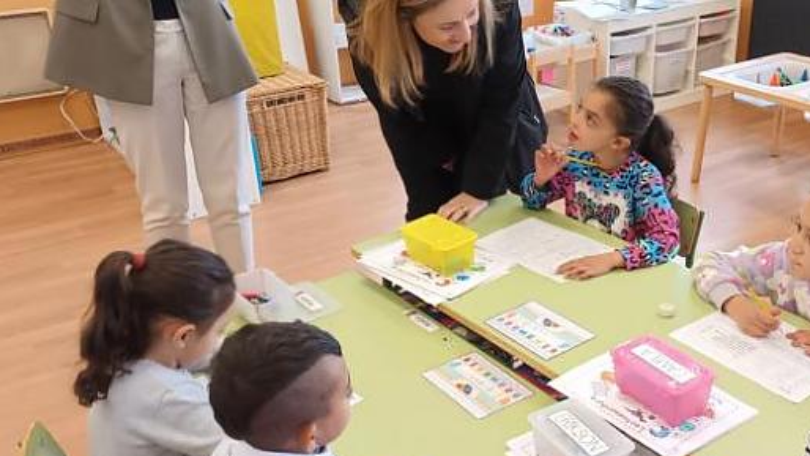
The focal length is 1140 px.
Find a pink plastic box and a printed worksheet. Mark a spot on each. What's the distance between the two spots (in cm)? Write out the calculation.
Pink plastic box: pixel (662, 379), depth ≈ 177.8 cm
Printed worksheet: pixel (642, 418), depth ≈ 180.2 cm
Difference in the image plane ≈ 7.1 cm
Depth difference = 180.2 - 177.8 = 2.4 cm
Total distance = √(difference in the image plane² + depth difference²) = √(7.1² + 2.4²) = 7.5 cm
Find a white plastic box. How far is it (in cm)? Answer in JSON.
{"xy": [580, 447], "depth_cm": 171.2}
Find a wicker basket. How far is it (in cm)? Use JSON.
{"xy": [289, 123], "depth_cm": 446.5}
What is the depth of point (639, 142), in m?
2.541
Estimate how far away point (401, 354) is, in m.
2.074
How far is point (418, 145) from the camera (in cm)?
258.4
